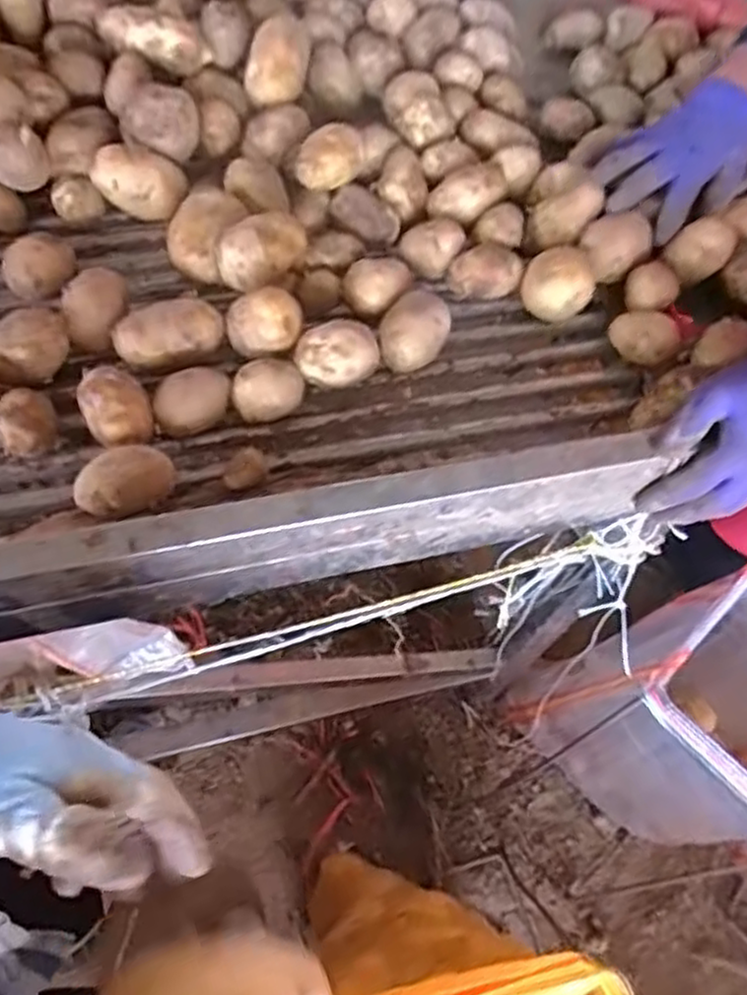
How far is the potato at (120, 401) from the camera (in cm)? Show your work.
Endpoints: (106, 365), (106, 448)
Physical size ≈ 6.1 cm
Apparent size = 448 − 365 = 83 px
Focal length ≈ 730 px
Distance = focal length × physical size / apparent size = 730 × 6.1 / 83 = 53.7 cm
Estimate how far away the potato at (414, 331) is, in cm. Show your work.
Endpoints: (413, 290), (413, 372)
Physical size ≈ 6.8 cm
Apparent size = 372 − 290 = 82 px
Distance = focal length × physical size / apparent size = 730 × 6.8 / 82 = 60.5 cm
